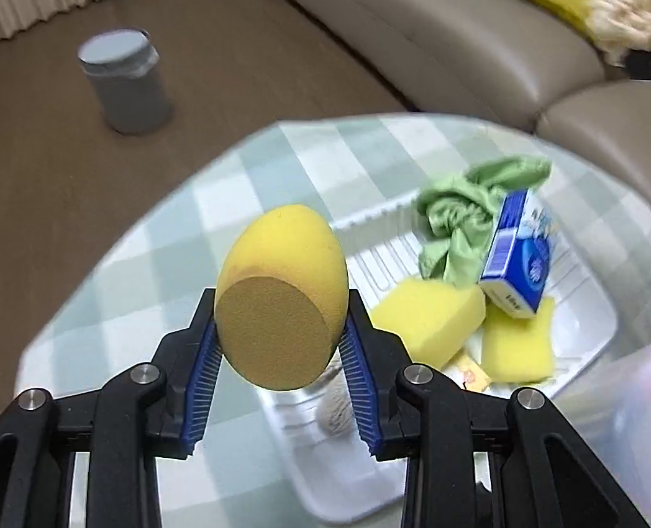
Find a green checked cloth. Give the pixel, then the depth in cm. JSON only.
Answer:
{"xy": [220, 211], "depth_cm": 32.8}

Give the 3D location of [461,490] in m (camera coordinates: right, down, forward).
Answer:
(0.023, 0.039, 0.053)

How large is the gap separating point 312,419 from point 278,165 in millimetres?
232

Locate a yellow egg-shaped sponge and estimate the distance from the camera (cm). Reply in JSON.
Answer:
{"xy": [282, 298], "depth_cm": 9.2}

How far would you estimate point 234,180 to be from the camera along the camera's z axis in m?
0.346

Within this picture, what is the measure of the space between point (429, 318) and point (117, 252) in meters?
0.259

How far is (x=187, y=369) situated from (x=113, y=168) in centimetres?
107.7

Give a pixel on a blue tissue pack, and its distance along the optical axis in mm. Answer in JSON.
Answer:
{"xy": [518, 255], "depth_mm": 224}

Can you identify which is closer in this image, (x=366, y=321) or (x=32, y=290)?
(x=366, y=321)

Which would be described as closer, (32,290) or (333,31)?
(32,290)

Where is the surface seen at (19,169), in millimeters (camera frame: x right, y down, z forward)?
(-1010, -279, 946)

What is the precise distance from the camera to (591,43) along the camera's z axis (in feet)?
2.211

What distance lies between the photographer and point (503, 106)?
696mm

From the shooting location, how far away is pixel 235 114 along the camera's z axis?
1057 mm

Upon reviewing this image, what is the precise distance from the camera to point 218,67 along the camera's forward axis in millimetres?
1184

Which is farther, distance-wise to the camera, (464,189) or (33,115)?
(33,115)

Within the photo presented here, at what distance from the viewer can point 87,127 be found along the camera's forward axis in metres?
1.039

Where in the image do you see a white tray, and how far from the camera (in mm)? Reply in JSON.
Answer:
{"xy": [587, 298], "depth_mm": 267}

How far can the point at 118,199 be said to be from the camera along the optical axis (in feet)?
2.933

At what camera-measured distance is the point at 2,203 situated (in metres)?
0.877

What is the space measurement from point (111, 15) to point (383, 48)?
62.61 inches
